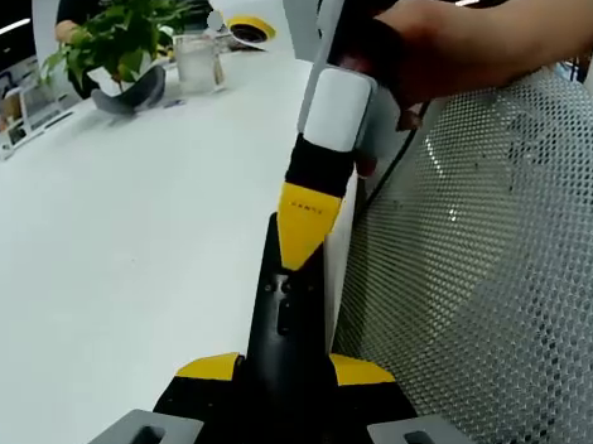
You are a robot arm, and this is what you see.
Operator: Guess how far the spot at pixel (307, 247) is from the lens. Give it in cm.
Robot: 12.9 cm
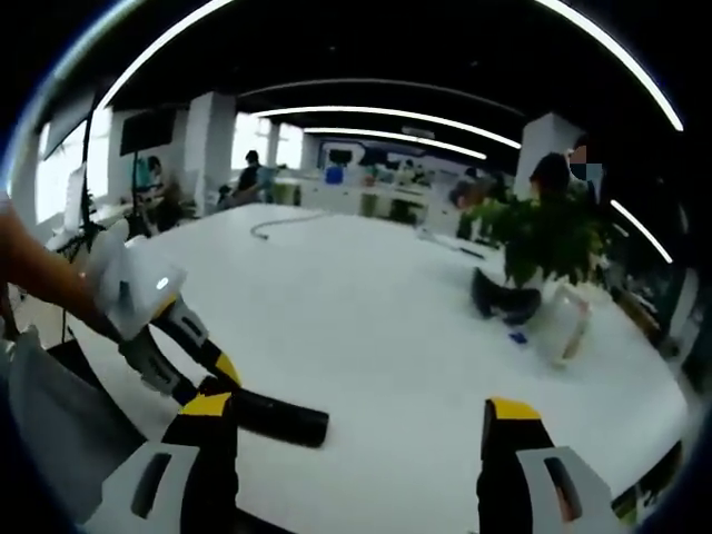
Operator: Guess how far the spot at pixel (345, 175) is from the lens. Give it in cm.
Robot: 296.1 cm
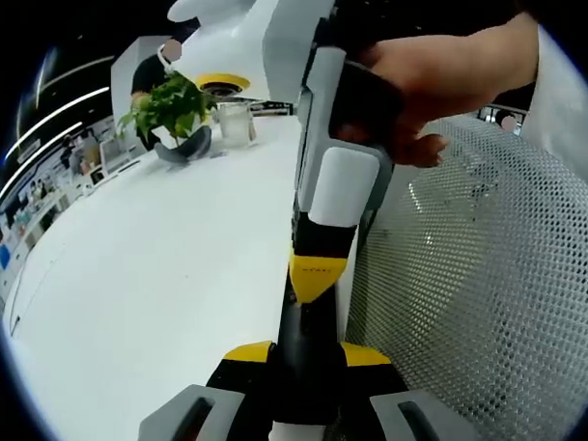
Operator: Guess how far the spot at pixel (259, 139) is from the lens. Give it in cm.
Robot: 63.5 cm
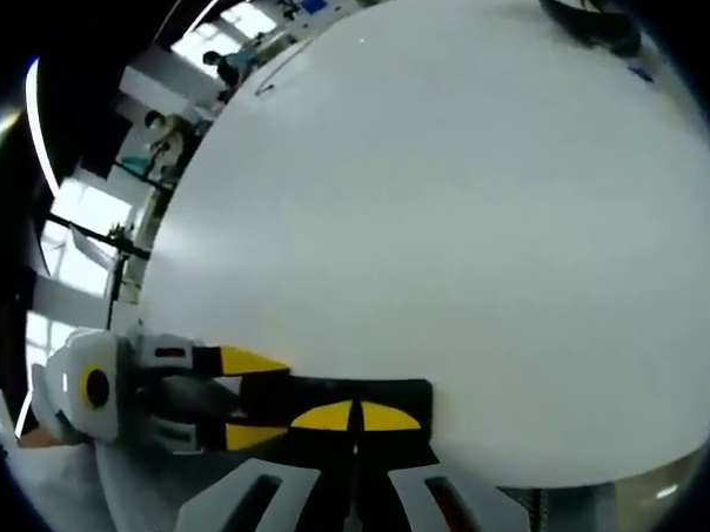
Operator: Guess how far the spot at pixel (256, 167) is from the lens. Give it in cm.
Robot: 32.3 cm
